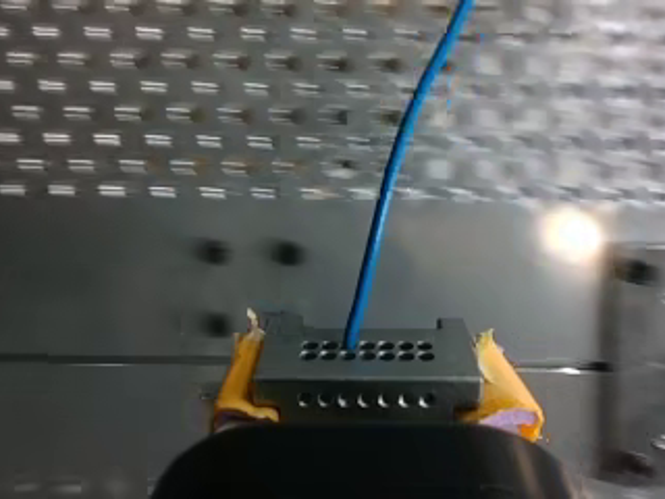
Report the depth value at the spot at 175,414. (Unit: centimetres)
The spot at 175,414 sits about 26.3cm away.
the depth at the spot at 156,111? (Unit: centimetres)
I'd say 25.1cm.
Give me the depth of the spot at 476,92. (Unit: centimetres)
That's 24.7cm.
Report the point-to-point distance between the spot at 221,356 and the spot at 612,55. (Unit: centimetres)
Around 19.7cm, point to point.
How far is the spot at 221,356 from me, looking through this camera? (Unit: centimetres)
About 25.9cm from the camera.
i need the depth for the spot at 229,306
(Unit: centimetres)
Looks like 25.7cm.
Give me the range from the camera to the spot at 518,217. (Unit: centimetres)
Close to 25.0cm.
